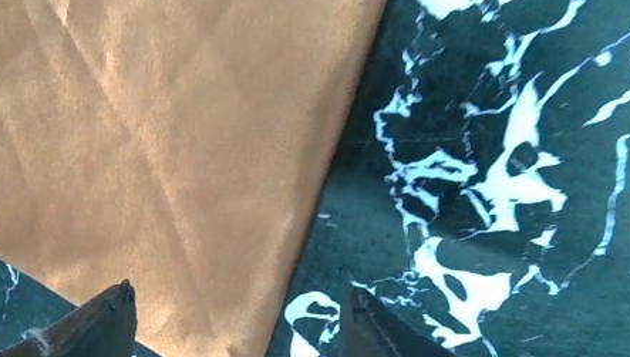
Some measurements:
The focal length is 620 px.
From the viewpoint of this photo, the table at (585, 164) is 15.3 centimeters away.
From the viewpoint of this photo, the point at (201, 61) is 17.7 centimeters away.
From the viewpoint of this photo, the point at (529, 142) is 15.5 centimeters away.
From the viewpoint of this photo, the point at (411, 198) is 17.3 centimeters away.
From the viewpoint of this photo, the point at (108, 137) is 20.0 centimeters away.
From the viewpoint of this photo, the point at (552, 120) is 15.1 centimeters away.
